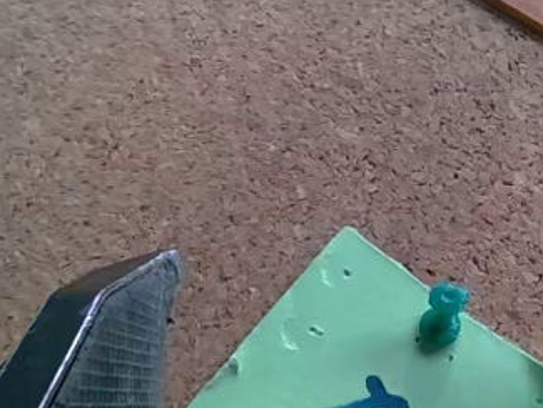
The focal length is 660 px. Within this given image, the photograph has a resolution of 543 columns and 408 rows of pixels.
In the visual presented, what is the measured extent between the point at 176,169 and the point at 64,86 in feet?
0.117

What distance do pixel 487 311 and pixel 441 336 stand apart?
0.035ft

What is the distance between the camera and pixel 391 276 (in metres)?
0.122

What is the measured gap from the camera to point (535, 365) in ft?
0.364

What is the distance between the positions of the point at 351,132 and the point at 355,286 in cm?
3.5

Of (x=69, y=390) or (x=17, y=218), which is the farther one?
(x=17, y=218)

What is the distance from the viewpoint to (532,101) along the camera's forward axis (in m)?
0.140

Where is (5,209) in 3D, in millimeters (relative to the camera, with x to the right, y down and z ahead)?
(-54, 1, 137)

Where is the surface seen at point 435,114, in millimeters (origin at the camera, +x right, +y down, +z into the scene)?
(35, -19, 140)

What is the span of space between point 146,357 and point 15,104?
89 millimetres

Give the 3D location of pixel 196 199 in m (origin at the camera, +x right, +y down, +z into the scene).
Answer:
(-0.015, -0.001, 0.135)

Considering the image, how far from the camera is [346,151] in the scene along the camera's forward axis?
0.451 feet

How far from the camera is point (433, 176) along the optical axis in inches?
5.22

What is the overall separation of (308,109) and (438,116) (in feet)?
0.092

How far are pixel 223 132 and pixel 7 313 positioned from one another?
2.21 inches

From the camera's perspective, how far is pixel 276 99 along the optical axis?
145 millimetres

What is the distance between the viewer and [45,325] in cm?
7.2

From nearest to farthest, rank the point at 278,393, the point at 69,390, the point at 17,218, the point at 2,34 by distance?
the point at 69,390
the point at 278,393
the point at 17,218
the point at 2,34

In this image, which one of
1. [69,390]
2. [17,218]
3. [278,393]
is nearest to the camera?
[69,390]

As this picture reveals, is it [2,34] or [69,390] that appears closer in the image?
[69,390]

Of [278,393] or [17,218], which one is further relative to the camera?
[17,218]

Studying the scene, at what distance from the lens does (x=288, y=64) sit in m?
0.149

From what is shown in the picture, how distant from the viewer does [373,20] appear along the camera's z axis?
0.154 m
